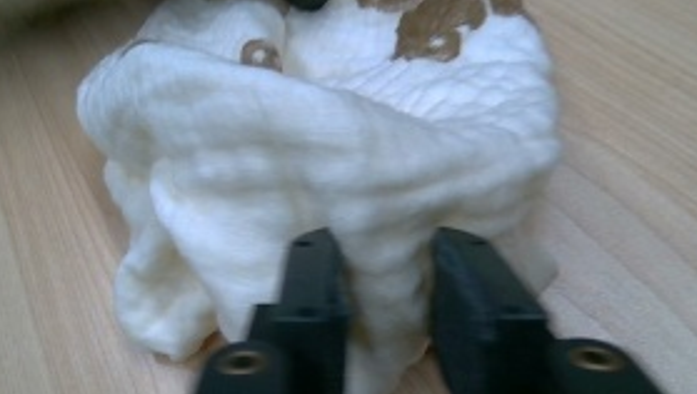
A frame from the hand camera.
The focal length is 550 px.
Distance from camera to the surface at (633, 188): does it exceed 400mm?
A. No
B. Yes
A.

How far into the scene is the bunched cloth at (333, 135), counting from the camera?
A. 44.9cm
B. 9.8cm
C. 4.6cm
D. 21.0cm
B.

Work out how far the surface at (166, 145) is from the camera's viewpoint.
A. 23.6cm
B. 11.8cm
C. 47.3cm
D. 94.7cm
B.

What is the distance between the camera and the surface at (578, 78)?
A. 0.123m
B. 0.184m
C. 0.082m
B.

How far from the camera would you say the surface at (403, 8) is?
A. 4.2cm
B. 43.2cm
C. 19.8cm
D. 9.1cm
C.

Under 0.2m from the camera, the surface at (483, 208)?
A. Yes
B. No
A.

